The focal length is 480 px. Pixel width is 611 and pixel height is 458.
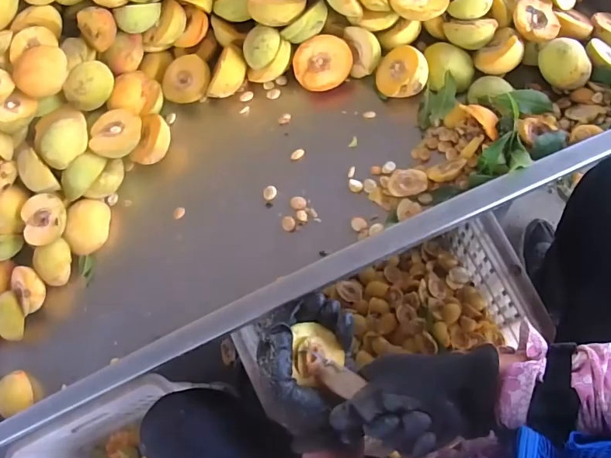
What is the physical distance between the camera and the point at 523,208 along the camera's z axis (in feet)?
2.737

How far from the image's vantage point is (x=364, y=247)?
0.408 metres

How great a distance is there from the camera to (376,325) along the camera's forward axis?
2.333ft

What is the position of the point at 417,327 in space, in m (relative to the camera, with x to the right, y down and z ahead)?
(0.164, 0.143, 0.677)

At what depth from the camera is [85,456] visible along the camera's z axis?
755 millimetres

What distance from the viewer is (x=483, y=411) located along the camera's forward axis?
310mm

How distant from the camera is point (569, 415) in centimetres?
27.8

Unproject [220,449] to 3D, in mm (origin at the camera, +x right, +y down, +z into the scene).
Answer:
(-76, 188, 376)

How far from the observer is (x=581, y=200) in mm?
445

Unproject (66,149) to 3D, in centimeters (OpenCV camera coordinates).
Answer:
(-26.7, -9.7, 48.5)

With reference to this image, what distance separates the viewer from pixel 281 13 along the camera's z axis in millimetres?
470

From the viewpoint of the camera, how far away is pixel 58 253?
499 mm
